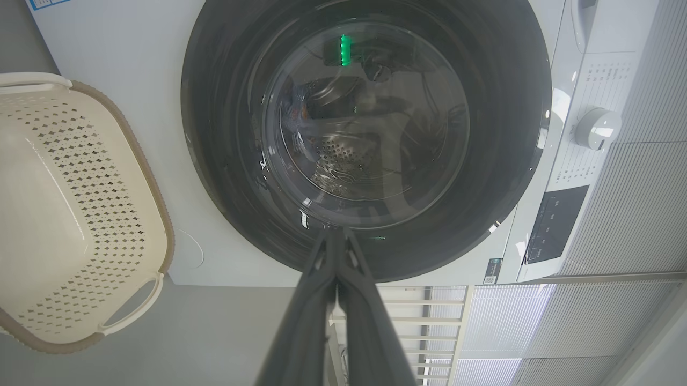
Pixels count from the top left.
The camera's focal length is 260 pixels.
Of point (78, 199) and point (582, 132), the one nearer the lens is point (582, 132).
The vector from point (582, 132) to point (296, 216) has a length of 16.9 inches.
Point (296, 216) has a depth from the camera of 17.0 inches.
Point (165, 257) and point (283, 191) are 8.4 inches apart.
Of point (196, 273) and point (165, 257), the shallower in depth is point (165, 257).
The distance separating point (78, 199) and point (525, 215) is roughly 27.8 inches.
